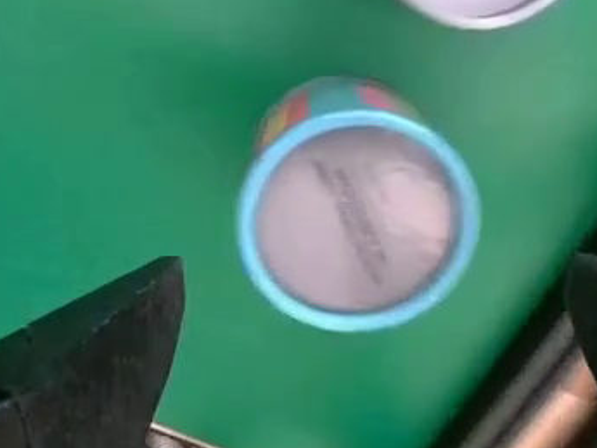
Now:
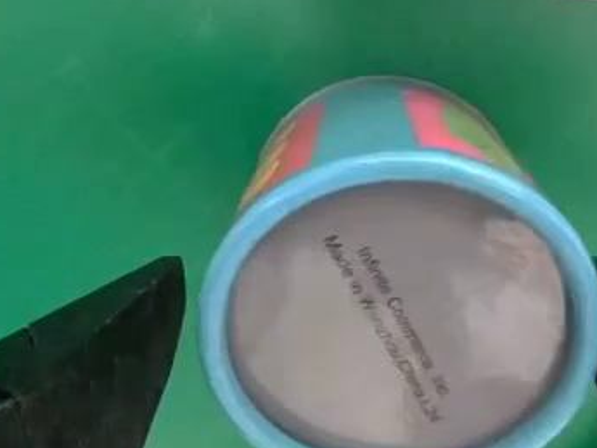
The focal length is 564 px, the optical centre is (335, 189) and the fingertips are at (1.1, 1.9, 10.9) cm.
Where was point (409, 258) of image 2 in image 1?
[362, 174]
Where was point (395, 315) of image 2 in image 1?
[354, 212]
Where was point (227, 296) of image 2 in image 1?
[253, 196]
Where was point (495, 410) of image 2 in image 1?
[418, 273]
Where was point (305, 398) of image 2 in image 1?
[299, 269]
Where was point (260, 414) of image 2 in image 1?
[273, 279]
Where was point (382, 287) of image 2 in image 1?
[346, 194]
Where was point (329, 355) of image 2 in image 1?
[314, 238]
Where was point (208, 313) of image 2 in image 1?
[241, 207]
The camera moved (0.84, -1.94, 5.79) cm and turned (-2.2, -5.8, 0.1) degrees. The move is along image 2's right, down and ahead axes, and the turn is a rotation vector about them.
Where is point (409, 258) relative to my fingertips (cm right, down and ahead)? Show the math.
In image 1: (362, 174)
Lens distortion: small
Without the rotation = (362, 174) rotated by (2.2, 5.8, -0.1) degrees = (420, 152)
Shift in y = 152 - 258 = -106 px
Pixels from centre = 152 - 189 = -37 px
Depth = (focal length × move down - pixels from centre × move ahead) / shift = (564 × (-1.94) - (-37) × 5.79) / (-106) = (-1094.16 - (-214.23)) / (-106) = -879.93 / (-106) = 8.3 cm
Right of the camera = (x - centre x) × depth / focal length = (409 - 335) × 8.3 / 564 = 1.1 cm
Down from the camera = (y - centre y) × depth / focal length = (258 - 189) × 8.3 / 564 = 1.0 cm
From the fingertips = (right, down, depth) - fingertips = (1.1, 1.0, 8.3) - (1.1, 1.9, 10.9) = (0.0, -0.9, -2.6) cm
Between the fingers? maybe
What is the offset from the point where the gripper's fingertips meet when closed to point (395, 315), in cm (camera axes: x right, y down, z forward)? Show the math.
In image 1: (354, 212)
Lens distortion: small
Without the rotation = (354, 212) rotated by (2.2, 5.8, -0.1) degrees = (412, 190)
Shift in y = 190 - 315 = -125 px
Pixels from centre = 190 - 189 = 1 px
Depth = (focal length × move down - pixels from centre × move ahead) / shift = (564 × (-1.94) - 1 × 5.79) / (-125) = (-1094.16 - 5.79) / (-125) = -1099.95 / (-125) = 8.8 cm
Right of the camera = (x - centre x) × depth / focal length = (395 - 335) × 8.8 / 564 = 0.9 cm
Down from the camera = (y - centre y) × depth / focal length = (315 - 189) × 8.8 / 564 = 2.0 cm
From the fingertips = (right, down, depth) - fingertips = (0.9, 2.0, 8.8) - (1.1, 1.9, 10.9) = (-0.2, 0.1, -2.1) cm
Between the fingers? yes
